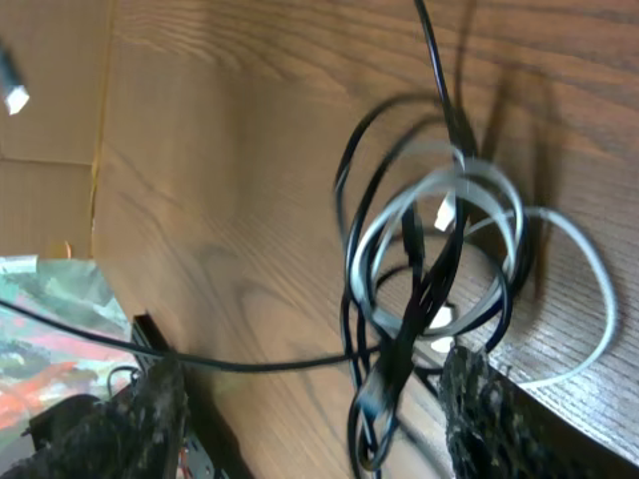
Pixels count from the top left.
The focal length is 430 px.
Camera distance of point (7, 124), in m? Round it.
0.76

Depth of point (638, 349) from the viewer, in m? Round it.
0.19

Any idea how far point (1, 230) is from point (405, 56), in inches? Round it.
34

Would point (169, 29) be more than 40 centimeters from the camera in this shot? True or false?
True

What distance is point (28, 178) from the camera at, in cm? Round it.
81

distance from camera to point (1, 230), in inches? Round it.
32

